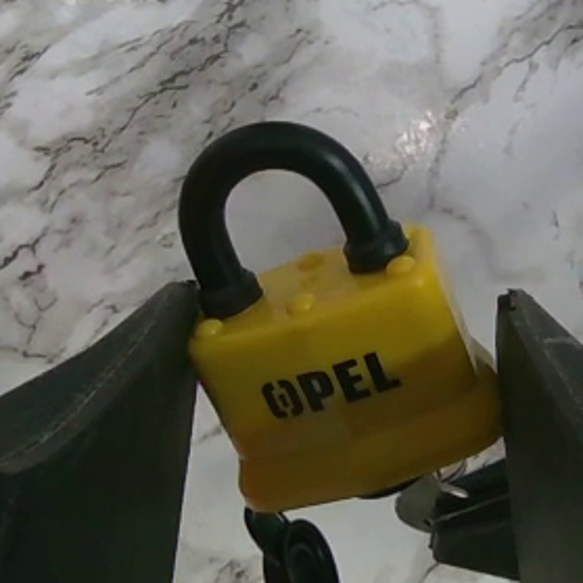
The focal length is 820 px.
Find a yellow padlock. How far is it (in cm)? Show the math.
Pixel: (347, 385)
Opposite edges: (253, 125), (388, 488)
Size in the image = sqrt((388 - 253)^2 + (488 - 125)^2) = 387 px
Actual size: about 6.4 cm
Distance = focal length * actual size / size in the image = 820 * 6.4 / 387 = 13.6 cm
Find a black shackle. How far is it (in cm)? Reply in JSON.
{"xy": [253, 149], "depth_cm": 12.7}
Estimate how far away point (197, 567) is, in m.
0.250
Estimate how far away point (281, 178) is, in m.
0.249
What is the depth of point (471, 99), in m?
0.275
